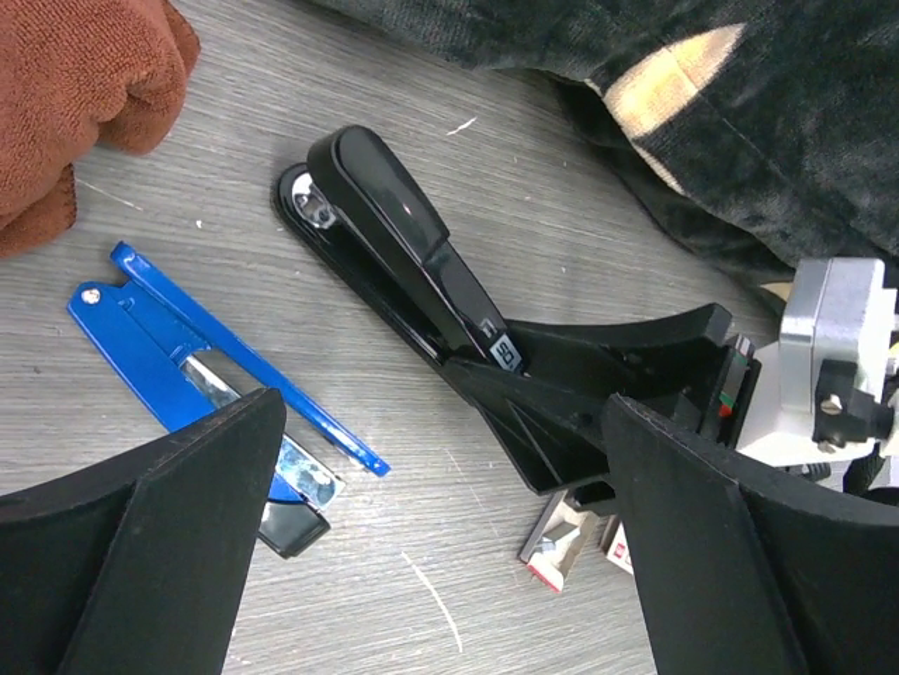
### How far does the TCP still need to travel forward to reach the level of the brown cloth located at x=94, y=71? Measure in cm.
6.5

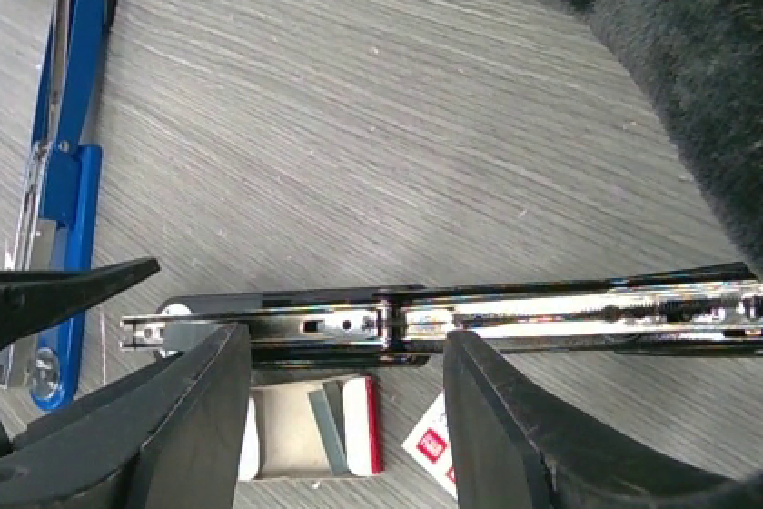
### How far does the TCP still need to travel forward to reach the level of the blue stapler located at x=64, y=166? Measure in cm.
21.2

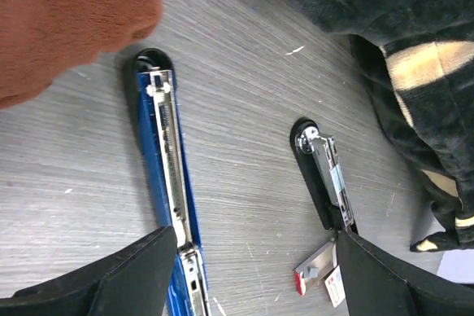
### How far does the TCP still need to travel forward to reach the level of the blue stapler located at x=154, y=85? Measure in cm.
9.8

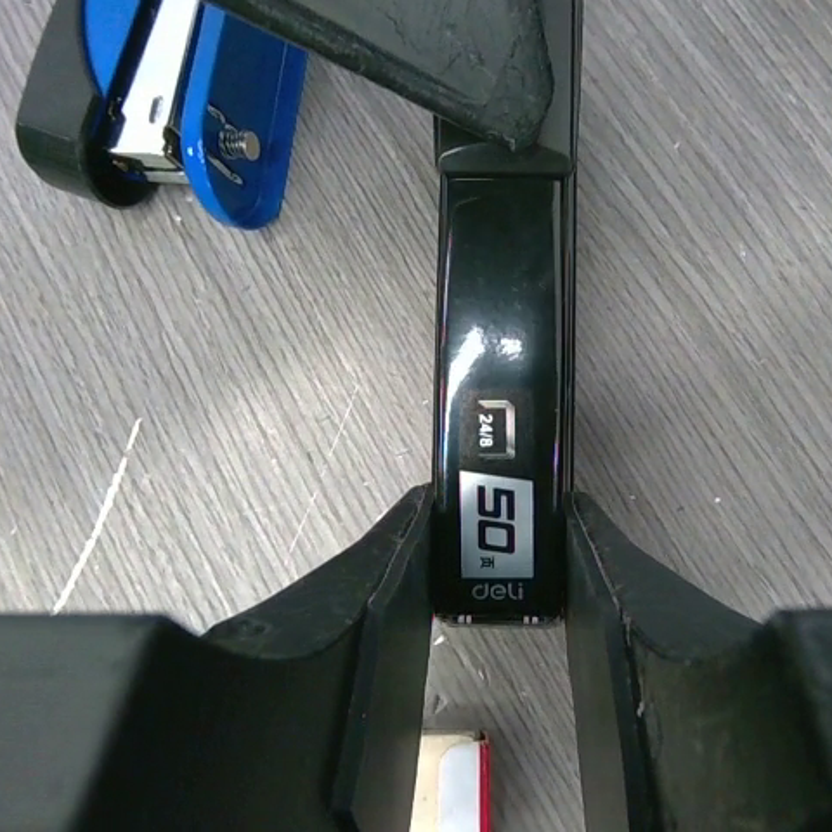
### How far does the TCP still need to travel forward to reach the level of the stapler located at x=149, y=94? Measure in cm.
9.5

